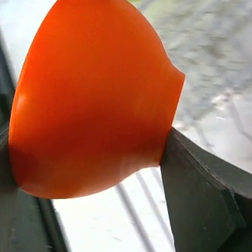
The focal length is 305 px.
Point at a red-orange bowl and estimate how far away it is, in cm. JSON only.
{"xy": [92, 94], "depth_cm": 11.4}
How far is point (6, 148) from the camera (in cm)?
11.6
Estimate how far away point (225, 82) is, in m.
0.33
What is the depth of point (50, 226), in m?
0.44
